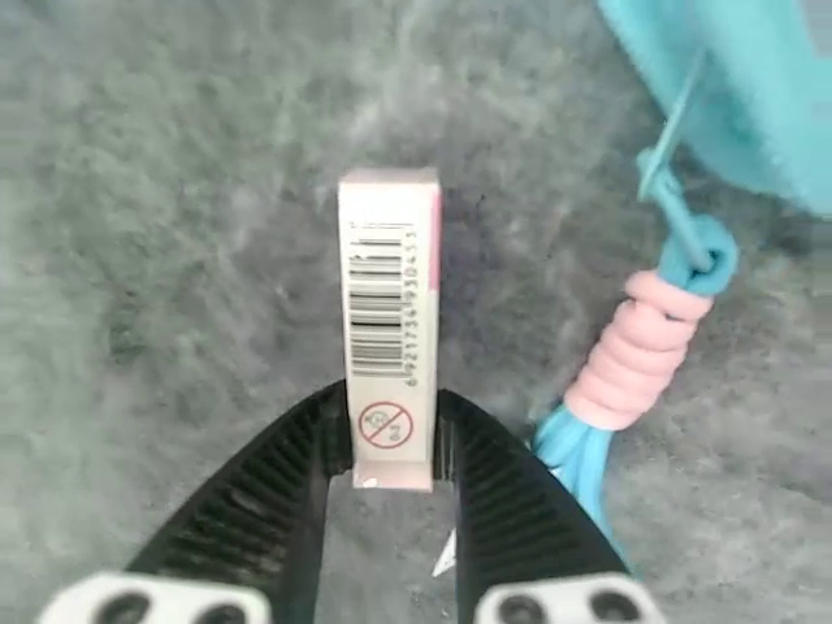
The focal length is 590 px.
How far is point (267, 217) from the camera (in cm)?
13.0
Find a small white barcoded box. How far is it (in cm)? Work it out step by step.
Location: (388, 273)
Edges: (343, 330), (438, 330)
Size in the image = 438 - 343 = 95 px
True size ~ 1.8 cm
Distance = focal length * true size / size in the image = 590 * 1.8 / 95 = 11.2 cm
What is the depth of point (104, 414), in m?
0.155
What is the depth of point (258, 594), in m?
0.074
